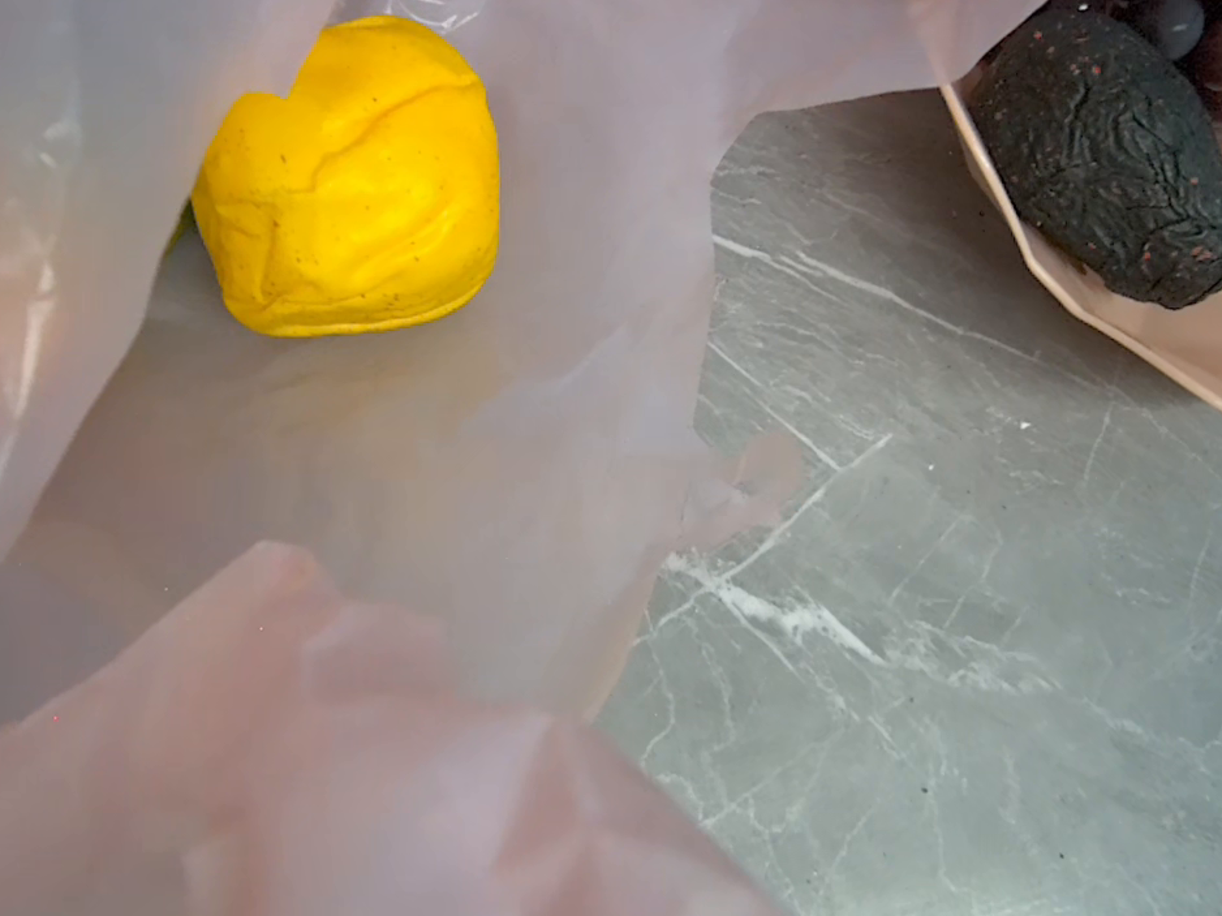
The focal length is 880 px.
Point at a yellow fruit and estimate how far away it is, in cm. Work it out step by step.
Location: (351, 180)
Opposite edges: (196, 220), (497, 144)
Size in pixels = √((497 − 196)² + (220 − 144)²) = 310 px
Physical size ≈ 7.2 cm
Distance from the camera = focal length × physical size ÷ size in pixels = 880 × 7.2 ÷ 310 = 20.4 cm
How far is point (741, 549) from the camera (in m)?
0.252
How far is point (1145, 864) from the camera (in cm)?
24.7
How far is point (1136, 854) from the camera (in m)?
0.248
